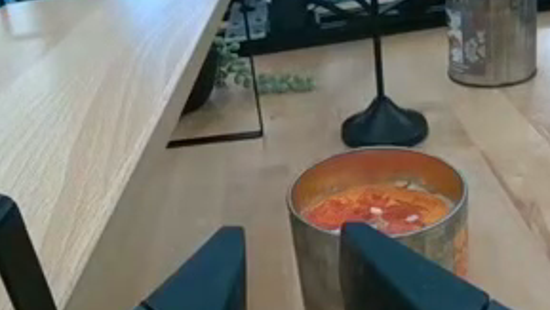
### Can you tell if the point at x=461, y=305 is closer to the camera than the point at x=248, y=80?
Yes.

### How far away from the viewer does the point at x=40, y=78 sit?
About 28.9 cm.

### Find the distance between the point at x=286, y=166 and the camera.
About 48.5 cm.

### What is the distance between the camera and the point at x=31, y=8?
About 46.5 cm.

